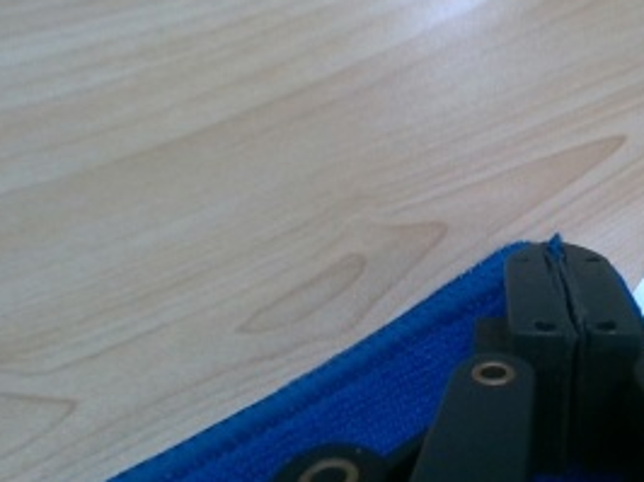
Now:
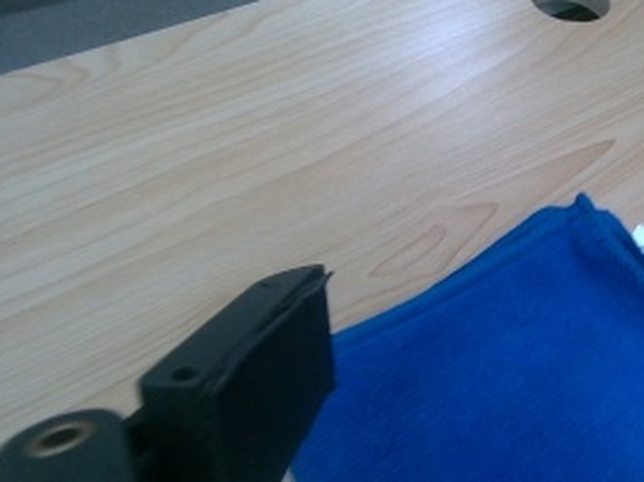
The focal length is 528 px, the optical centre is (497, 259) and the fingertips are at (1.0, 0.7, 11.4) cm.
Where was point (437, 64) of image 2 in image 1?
out of view
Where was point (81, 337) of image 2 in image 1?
out of view
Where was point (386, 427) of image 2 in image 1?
out of view
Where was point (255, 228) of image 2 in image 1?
[71, 240]
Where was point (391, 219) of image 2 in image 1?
[285, 238]
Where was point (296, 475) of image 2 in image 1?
out of view
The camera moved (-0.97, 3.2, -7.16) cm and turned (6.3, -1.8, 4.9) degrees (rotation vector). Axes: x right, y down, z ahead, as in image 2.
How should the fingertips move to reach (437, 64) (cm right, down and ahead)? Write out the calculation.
Same point in image 1: out of view, so can't triangulate
Depth ≈ 27.5 cm
Right of the camera = (x − centre x) × depth / focal length = (437 − 497) × 27.5 / 528 = -3.1 cm
Down from the camera = (y − centre y) × depth / focal length = (64 − 259) × 27.5 / 528 = -10.2 cm
From the fingertips = (right, down, depth) − fingertips = (-3.1, -10.2, 27.5) − (1.0, 0.7, 11.4) = (-4.1, -10.9, 16.1) cm
Between the fingers? no
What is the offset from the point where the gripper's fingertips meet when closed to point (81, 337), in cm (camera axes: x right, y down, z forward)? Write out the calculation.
Same point in image 1: out of view, so can't triangulate
Depth ≈ 18.1 cm
Right of the camera ≈ -14.5 cm
Down from the camera ≈ 2.7 cm
From the fingertips = (right, down, depth) − fingertips = (-14.5, 2.7, 18.1) − (1.0, 0.7, 11.4) = (-15.5, 2.0, 6.7) cm
Between the fingers? no
